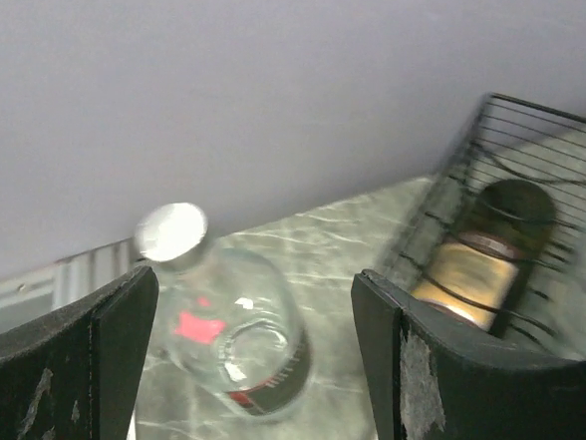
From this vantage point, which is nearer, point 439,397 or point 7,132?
point 439,397

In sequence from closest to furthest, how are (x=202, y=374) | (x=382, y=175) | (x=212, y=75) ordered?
(x=202, y=374) → (x=212, y=75) → (x=382, y=175)

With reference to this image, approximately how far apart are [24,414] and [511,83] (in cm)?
50.8

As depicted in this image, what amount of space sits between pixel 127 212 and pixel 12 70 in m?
0.184

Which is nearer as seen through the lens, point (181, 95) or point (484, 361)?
point (484, 361)

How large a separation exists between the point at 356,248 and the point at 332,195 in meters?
0.090

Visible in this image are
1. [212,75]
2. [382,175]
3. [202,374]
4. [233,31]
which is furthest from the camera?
[382,175]

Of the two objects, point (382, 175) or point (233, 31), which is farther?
point (382, 175)

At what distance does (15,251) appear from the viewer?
461 millimetres

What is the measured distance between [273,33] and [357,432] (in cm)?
32.9

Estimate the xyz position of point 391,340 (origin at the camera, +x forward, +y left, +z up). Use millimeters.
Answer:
(103, -23, -28)

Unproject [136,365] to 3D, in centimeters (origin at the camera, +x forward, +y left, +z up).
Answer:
(12.5, 4.6, -4.3)

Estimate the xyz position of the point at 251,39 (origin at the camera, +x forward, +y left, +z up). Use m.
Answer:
(0.344, 0.033, 0.144)

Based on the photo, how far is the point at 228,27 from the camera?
0.331 meters

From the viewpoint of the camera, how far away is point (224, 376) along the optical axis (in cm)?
26.6

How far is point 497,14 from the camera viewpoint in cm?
38.9

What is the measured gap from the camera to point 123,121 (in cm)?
37.1

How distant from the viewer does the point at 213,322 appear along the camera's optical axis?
0.255 meters

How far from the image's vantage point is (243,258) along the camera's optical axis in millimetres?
277

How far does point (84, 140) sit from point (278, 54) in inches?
7.34

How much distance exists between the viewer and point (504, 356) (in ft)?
0.234

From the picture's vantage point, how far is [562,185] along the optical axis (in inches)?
18.40

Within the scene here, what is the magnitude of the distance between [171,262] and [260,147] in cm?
25.6
